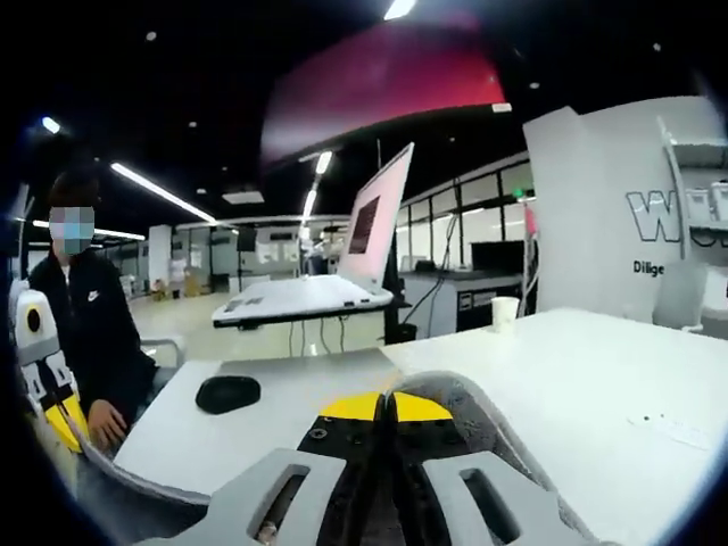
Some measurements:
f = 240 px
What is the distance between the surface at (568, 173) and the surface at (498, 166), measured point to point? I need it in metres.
1.62
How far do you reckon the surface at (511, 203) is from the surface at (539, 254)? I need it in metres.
1.35
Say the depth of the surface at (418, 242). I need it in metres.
5.37
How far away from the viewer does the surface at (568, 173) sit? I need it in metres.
1.70
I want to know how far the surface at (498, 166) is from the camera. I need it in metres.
3.14
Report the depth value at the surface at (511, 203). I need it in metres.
3.09
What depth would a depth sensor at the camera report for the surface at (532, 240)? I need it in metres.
2.13
